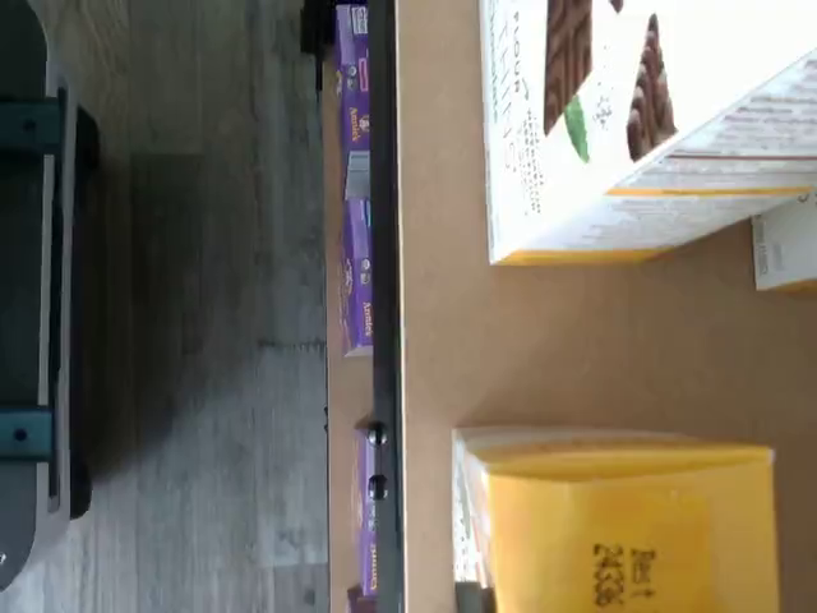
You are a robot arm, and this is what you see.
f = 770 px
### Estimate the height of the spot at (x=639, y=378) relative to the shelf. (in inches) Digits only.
0.0

